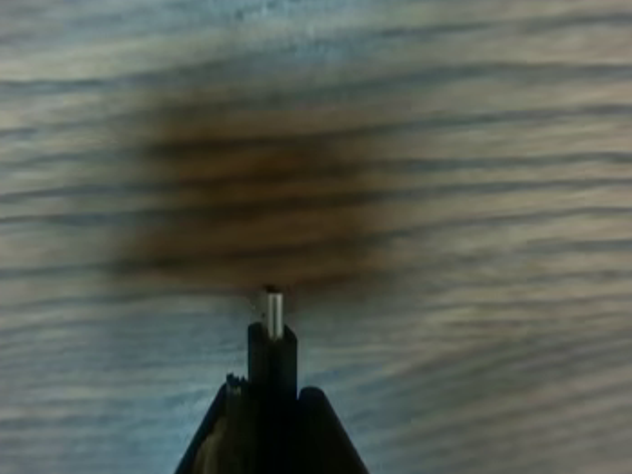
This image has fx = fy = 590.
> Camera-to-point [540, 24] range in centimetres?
11.2 cm
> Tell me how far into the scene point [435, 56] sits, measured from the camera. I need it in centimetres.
11.2 cm
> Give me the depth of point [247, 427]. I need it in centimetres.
7.6 cm
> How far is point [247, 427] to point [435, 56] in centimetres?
7.6 cm
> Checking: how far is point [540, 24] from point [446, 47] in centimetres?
1.9 cm
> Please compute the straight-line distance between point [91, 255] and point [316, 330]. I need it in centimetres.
4.8 cm
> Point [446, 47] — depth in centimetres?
11.2 cm
